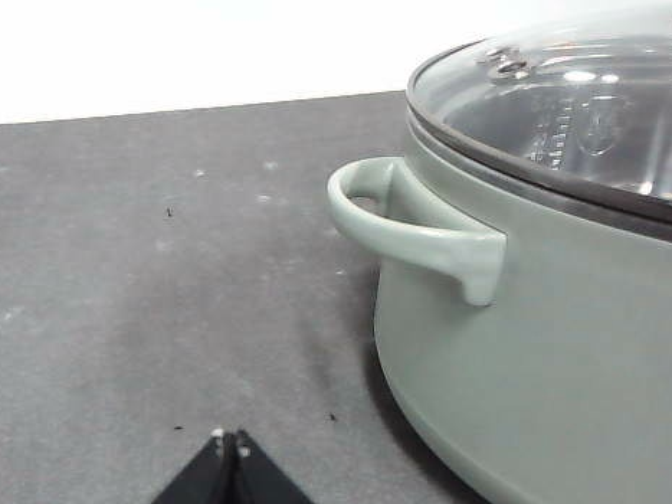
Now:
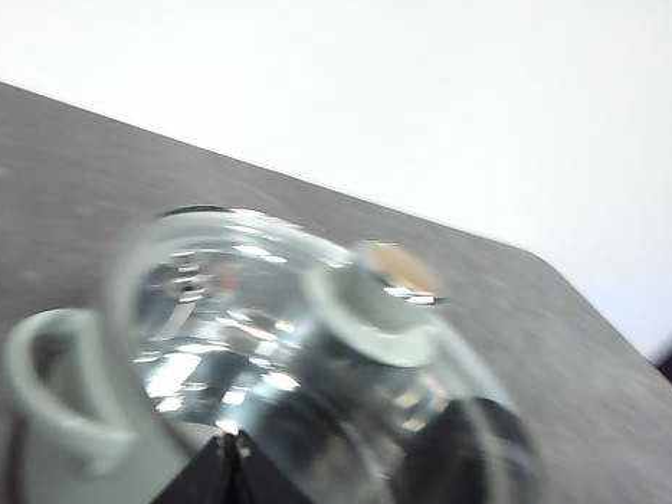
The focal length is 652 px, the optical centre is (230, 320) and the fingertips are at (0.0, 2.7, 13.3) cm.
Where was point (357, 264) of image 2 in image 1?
out of view
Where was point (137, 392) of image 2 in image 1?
[482, 173]
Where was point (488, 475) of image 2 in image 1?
out of view
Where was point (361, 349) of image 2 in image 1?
out of view
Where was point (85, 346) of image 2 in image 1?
[401, 179]
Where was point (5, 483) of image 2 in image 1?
[373, 405]
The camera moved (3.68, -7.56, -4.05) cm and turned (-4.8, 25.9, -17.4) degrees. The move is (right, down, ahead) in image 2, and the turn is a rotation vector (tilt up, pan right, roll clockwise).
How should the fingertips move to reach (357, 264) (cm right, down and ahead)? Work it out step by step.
Match in image 1: out of view, so can't triangulate
Estimated depth ≈ 30.0 cm
Right of the camera = (x − centre x) × depth ÷ focal length = (357 − 230) × 30.0 ÷ 652 = 5.8 cm
Down from the camera = (y − centre y) × depth ÷ focal length = (264 − 320) × 30.0 ÷ 652 = -2.6 cm
Offset = (right, down, depth) − fingertips = (5.8, -2.6, 30.0) − (0.0, 2.7, 13.3) = (5.8, -5.3, 16.7) cm
Between the fingers? no
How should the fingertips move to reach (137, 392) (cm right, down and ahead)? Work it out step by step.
Match in image 1: (482, 173)
Lens distortion: small
With the camera's turn undone = (482, 173) rotated by (4.8, -25.9, 17.4) degrees = (219, 163)
Shift in y = 163 − 392 = -229 px
Pixels from centre = 163 − 320 = -157 px
Depth = (focal length × move down − pixels from centre × move ahead) ÷ shift = (652 × (-7.56) − (-157) × (-4.05)) ÷ (-229) = (-4929.12 − 635.85) ÷ (-229) = -5564.97 ÷ (-229) = 24.3 cm
Right of the camera = (x − centre x) × depth ÷ focal length = (137 − 230) × 24.3 ÷ 652 = -3.5 cm
Down from the camera = (y − centre y) × depth ÷ focal length = (392 − 320) × 24.3 ÷ 652 = 2.7 cm
Offset = (right, down, depth) − fingertips = (-3.5, 2.7, 24.3) − (0.0, 2.7, 13.3) = (-3.5, 0.0, 11.0) cm
Between the fingers? no
